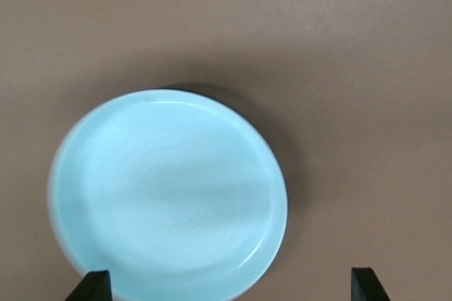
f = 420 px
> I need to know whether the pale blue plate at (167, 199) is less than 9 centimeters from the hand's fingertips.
No
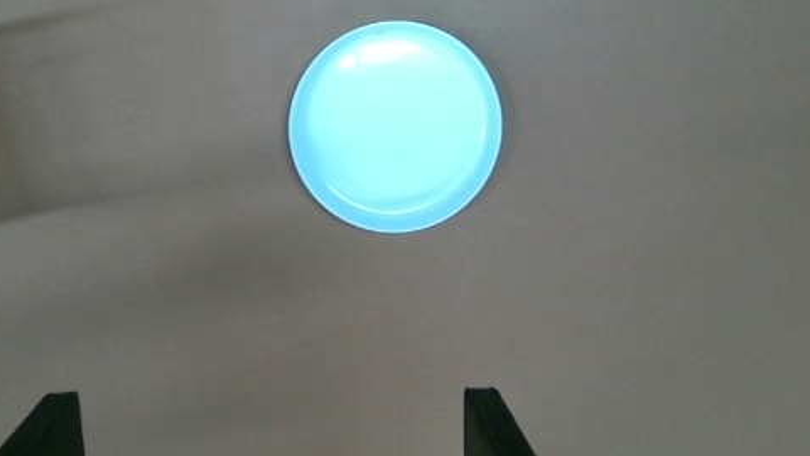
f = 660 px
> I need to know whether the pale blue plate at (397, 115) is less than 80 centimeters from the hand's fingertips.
Yes
